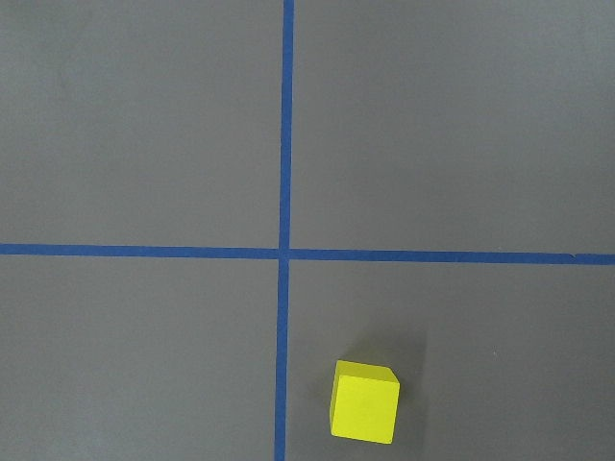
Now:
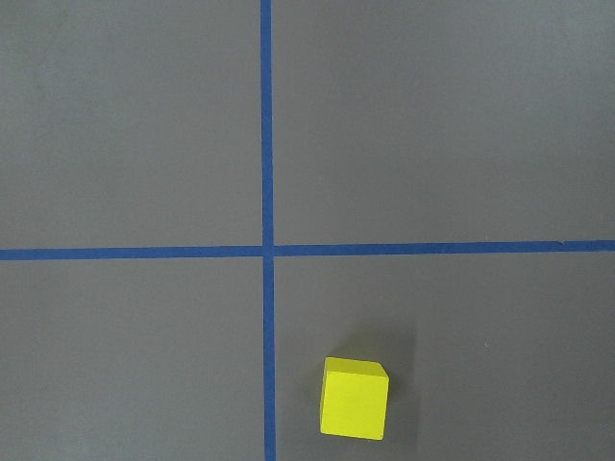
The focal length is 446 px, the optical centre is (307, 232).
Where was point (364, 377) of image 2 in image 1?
[375, 382]
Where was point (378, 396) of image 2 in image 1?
[389, 401]
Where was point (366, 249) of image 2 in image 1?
[380, 255]
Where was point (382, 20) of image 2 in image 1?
[404, 29]
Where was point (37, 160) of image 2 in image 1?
[60, 158]
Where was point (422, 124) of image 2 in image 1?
[440, 133]
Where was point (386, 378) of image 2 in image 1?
[397, 384]
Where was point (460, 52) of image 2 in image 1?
[480, 63]
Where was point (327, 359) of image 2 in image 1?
[338, 362]
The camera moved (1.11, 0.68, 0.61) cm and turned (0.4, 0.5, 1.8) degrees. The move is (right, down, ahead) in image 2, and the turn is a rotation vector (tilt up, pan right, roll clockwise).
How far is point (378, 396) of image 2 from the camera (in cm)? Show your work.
Same point in image 1: (389, 401)
Lens distortion: small
Without the rotation = (389, 401) rotated by (-0.4, -0.5, -1.8) degrees = (391, 402)
Parallax in x = 391 - 378 = 13 px
Pixels from centre = 391 - 307 = 84 px
Depth = (focal length * move right - pixels from centre * move ahead) / parallax = (446 * 1.11 - 84 * 0.61) / 13 = (495.06 - 51.24) / 13 = 443.82 / 13 = 34.1 cm
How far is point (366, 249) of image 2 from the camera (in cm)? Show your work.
Same point in image 1: (380, 255)
Lens distortion: small
Without the rotation = (380, 255) rotated by (-0.4, -0.5, -1.8) degrees = (377, 256)
Parallax in x = 377 - 366 = 11 px
Pixels from centre = 377 - 307 = 70 px
Depth = (focal length * move right - pixels from centre * move ahead) / parallax = (446 * 1.11 - 70 * 0.61) / 11 = (495.06 - 42.7) / 11 = 452.36 / 11 = 41.1 cm
